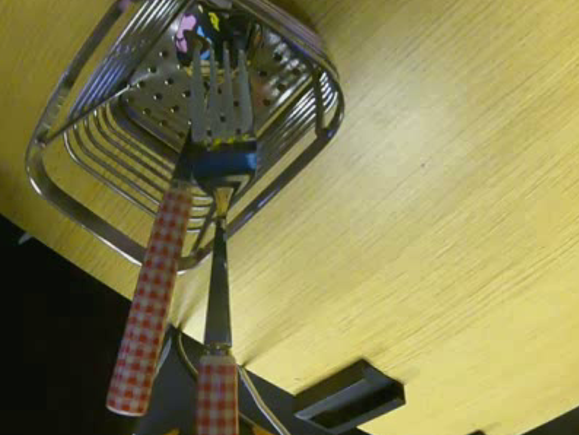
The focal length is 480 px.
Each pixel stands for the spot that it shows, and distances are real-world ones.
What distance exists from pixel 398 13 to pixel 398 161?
0.279 ft

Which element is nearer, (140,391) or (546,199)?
(140,391)

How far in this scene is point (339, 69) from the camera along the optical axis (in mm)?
216

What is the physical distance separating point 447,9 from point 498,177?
103 millimetres

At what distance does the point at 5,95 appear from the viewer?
0.233m

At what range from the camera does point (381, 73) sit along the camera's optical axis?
0.216 metres

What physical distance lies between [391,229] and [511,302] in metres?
0.109

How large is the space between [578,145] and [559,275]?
0.329 ft

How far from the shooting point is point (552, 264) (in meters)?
0.271

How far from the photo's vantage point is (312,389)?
345 millimetres

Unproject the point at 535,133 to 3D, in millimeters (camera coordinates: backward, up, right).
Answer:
(-226, 52, 131)

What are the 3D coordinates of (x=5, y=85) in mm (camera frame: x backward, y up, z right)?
(-229, 91, -158)

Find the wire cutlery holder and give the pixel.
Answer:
[95, 148]

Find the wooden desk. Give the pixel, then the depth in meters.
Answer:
[517,148], 0.232 meters

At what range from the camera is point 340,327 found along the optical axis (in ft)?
1.017

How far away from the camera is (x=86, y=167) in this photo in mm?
252

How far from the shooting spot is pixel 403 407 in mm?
356

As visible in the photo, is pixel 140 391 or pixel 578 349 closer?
pixel 140 391

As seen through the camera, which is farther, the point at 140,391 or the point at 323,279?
the point at 323,279
